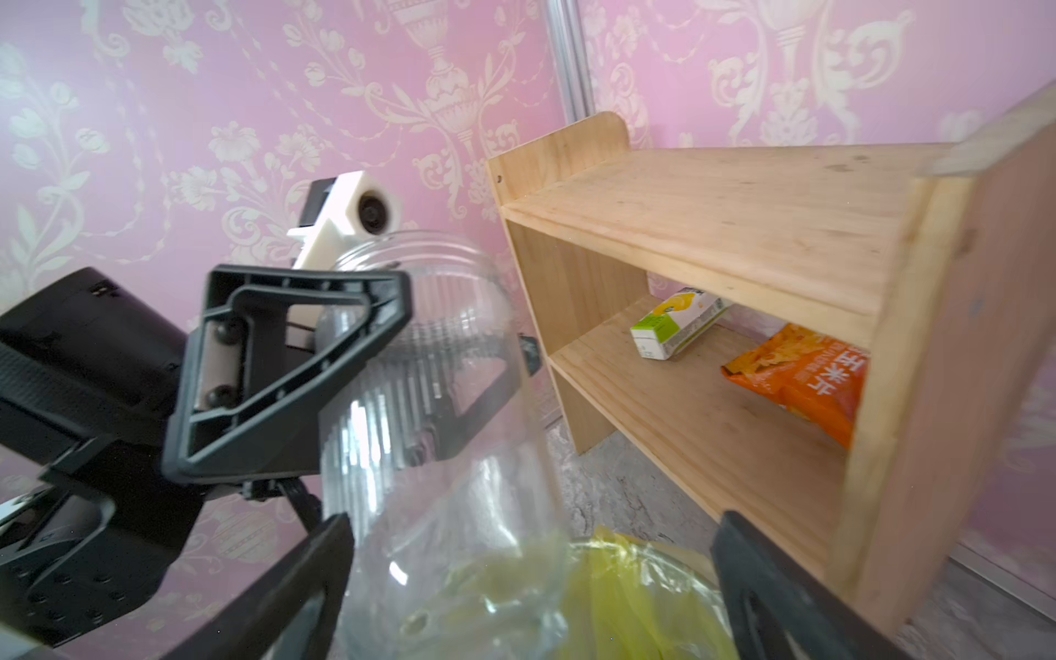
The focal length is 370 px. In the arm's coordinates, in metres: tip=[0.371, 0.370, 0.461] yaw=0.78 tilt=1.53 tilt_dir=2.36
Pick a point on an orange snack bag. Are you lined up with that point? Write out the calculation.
Orange snack bag: pixel (804, 369)
Spot straight below the gripper: (543, 565)
Error right in the picture ≈ 0.217 m
Error up in the picture ≈ 0.225 m
Picture right, in the arm's axes = (cos(yaw), sin(yaw)) = (cos(0.78), sin(0.78)) = (0.711, 0.703)
Picture up, in the arm's axes = (-sin(yaw), cos(yaw)) = (-0.703, 0.711)
Move = error right × picture right + error up × picture up = 0.217 × (0.711, 0.703) + 0.225 × (-0.703, 0.711) = (-0.004, 0.313) m
Goal = tip + move = (0.371, 0.370) + (-0.004, 0.313) = (0.367, 0.683) m
Length of the move = √((-0.004)² + 0.313²) = 0.313 m
Lined up (within 0.02 m)? 0.313 ≥ 0.02, so no
